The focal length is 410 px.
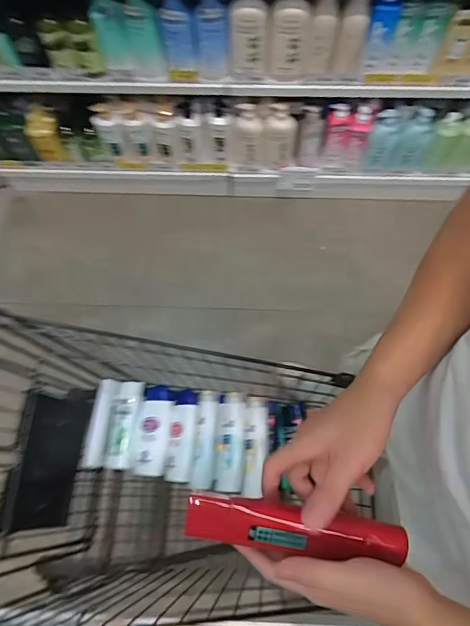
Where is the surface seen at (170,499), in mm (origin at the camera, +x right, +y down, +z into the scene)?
(-142, 407, 892)

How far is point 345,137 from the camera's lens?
141.5cm

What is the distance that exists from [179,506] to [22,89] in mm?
1377

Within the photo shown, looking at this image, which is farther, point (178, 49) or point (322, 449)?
point (178, 49)

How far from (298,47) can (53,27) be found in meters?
0.705

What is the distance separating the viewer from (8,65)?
1.295 metres

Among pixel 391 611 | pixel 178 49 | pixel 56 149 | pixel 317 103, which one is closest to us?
pixel 391 611

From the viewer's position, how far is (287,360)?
4.497 ft

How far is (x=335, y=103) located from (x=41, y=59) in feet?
3.080

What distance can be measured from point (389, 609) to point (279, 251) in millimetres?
1404

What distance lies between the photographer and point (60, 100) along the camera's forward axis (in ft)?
4.594

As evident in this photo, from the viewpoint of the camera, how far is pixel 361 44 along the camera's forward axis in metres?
1.175

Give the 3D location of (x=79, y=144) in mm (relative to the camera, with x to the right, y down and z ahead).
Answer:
(-580, -626, 1527)

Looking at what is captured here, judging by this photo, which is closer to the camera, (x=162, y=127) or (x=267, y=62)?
(x=267, y=62)

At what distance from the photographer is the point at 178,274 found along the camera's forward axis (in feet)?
5.399

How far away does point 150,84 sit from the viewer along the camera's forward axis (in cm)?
131.7

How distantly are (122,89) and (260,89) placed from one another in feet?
1.478

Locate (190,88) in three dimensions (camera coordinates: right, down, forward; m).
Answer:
(-0.143, -0.722, 1.318)

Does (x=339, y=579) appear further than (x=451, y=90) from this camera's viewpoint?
No

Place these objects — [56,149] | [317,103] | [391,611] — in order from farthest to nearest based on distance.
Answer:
[56,149] → [317,103] → [391,611]

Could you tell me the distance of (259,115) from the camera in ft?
4.561

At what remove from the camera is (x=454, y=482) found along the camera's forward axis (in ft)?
1.081

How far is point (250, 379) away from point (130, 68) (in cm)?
106.7
